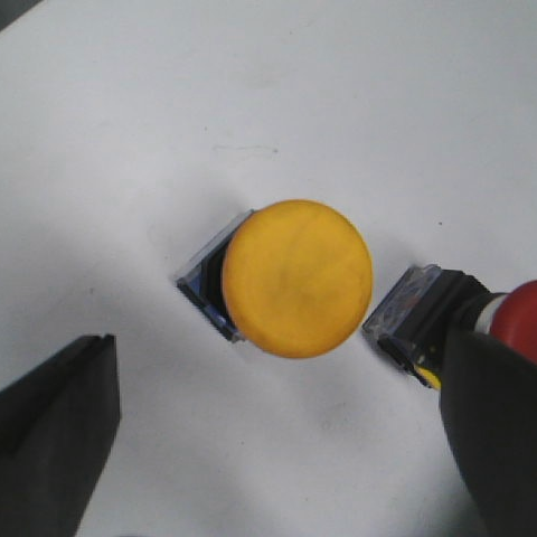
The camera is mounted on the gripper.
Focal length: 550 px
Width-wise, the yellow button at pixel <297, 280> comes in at 38 millimeters.
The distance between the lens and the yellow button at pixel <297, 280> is 132 millimeters.
